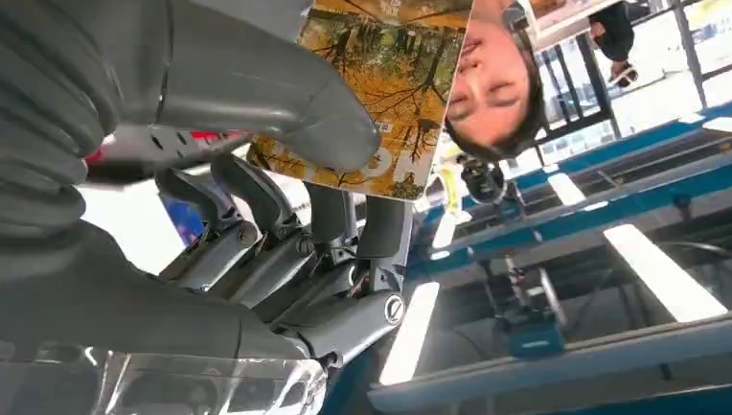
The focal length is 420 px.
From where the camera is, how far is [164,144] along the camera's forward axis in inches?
50.79

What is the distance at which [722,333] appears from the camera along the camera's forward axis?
169.0 centimetres

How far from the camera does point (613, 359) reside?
6.138ft

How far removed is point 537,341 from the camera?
6.070ft

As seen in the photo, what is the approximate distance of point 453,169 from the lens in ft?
6.21
